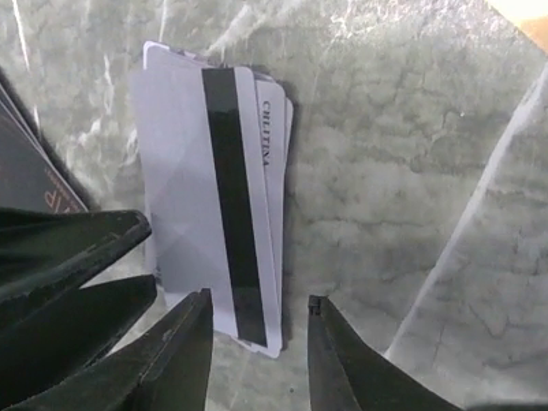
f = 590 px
**Question:** Which sits further from the lens, point <167, 384> or point <261, 350>?
Options: point <167, 384> | point <261, 350>
**Answer:** point <261, 350>

**Question:** Measured from the camera, is point <108, 112> farther than point <416, 111>?
Options: No | Yes
**Answer:** Yes

**Question:** Does point <287, 195> fall at a range of less than 30 cm from the camera?
Options: Yes | No
**Answer:** Yes

**Question:** Say whether point <149, 277> is located less than 10 cm from the camera that shot this.
Options: Yes | No
**Answer:** No

**Question:** Between point <167, 384> and point <422, 313>, what's the distance?
Options: 11.3 cm | 16.5 cm | 7.7 cm
**Answer:** 7.7 cm

**Question:** Can you measure point <261, 350> to point <108, 112>?
Options: 20.2 cm | 4.7 cm | 9.8 cm
**Answer:** 9.8 cm

**Question:** Give me the range from the camera to point <422, 313>.
Options: 14.8 cm | 57.9 cm | 29.3 cm
**Answer:** 14.8 cm

